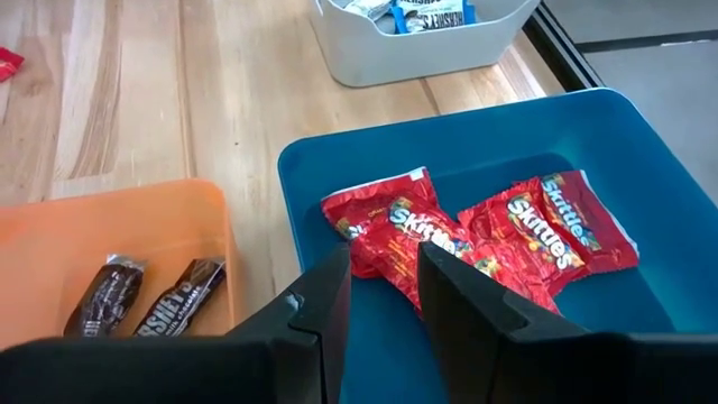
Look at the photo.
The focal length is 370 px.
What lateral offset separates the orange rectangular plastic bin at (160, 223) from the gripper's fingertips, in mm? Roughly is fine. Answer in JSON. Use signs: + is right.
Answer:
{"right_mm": -134}
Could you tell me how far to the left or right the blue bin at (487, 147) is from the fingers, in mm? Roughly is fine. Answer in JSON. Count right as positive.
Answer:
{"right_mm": 89}
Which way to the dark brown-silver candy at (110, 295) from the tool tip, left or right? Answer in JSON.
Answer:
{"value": "left"}
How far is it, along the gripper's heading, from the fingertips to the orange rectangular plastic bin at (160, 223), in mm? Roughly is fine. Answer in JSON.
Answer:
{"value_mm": 110}
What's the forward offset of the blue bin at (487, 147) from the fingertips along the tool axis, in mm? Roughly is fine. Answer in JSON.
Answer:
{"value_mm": 183}
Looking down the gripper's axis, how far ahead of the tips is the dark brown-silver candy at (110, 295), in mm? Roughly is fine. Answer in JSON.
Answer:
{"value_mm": 83}
